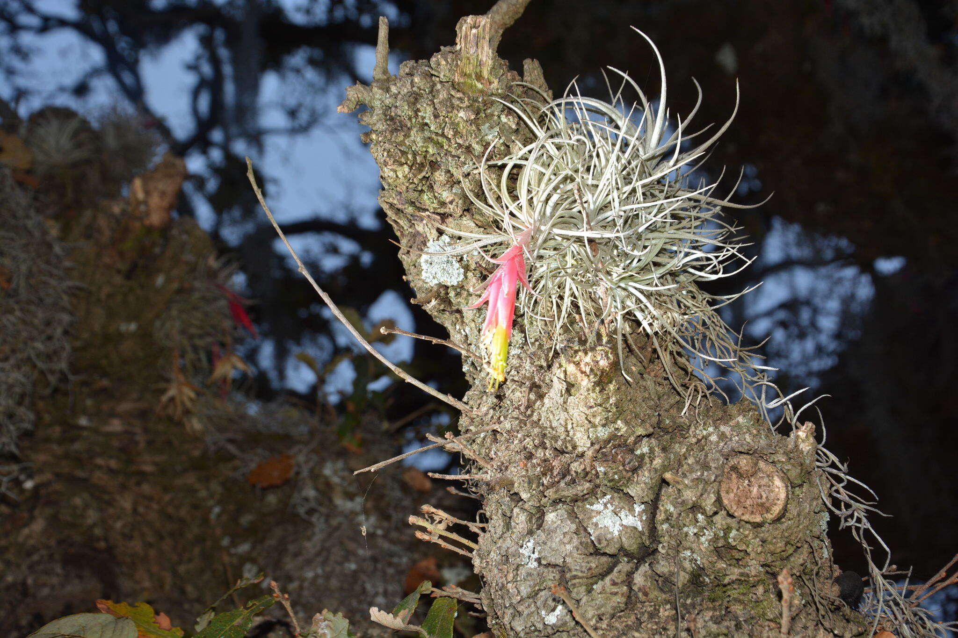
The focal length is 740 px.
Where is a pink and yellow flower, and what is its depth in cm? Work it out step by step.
Position in the image: (501, 307)
Edges: (489, 387), (518, 234)
Apparent span = √((518 − 489)² + (387 − 234)²) = 156 px
True span ≈ 6.2 cm
Distance from the camera = focal length × true span / apparent span = 740 × 6.2 / 156 = 29.4 cm
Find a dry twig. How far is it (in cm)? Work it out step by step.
Position in the image: (340, 314)
Edges: (246, 159), (467, 413)
Apparent span = √((467 − 246)² + (413 − 159)²) = 337 px
True span ≈ 15.1 cm
Distance from the camera = focal length × true span / apparent span = 740 × 15.1 / 337 = 33.2 cm
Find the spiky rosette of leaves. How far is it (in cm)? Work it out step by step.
Position in the image: (615, 225)
Edges: (529, 87), (730, 365)
Apparent span = √((730 − 529)² + (365 − 87)²) = 343 px
True span ≈ 14.6 cm
Distance from the camera = focal length × true span / apparent span = 740 × 14.6 / 343 = 31.5 cm
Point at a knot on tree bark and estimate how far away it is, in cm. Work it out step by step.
Position in the image: (754, 490)
Edges: (725, 466), (784, 513)
Apparent span = √((784 − 725)² + (513 − 466)²) = 75 px
True span ≈ 2.9 cm
Distance from the camera = focal length × true span / apparent span = 740 × 2.9 / 75 = 28.6 cm
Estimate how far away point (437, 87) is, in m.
0.320
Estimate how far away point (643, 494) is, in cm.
30.5
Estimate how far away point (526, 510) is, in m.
0.311
